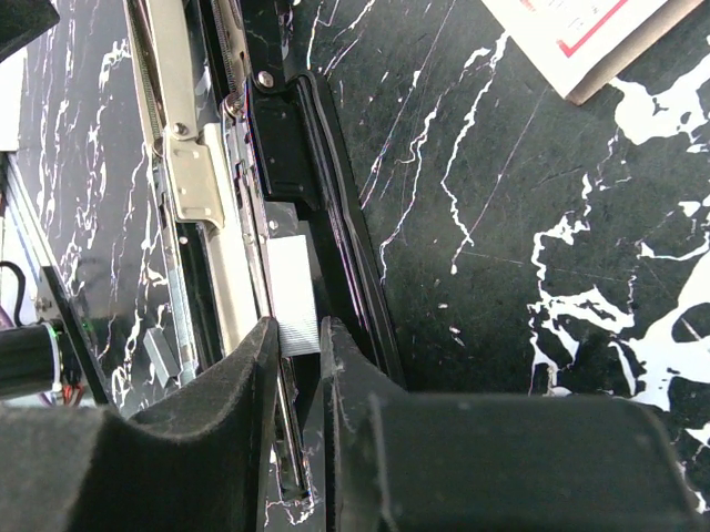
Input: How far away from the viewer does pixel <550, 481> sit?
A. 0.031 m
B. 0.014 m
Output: A
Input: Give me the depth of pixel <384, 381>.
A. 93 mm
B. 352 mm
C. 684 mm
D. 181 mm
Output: A
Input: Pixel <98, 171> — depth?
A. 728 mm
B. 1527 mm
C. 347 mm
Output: C
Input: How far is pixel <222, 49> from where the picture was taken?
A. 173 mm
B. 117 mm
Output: A
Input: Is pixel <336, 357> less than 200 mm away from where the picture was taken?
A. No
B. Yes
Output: B
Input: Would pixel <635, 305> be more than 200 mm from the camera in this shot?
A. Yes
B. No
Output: B
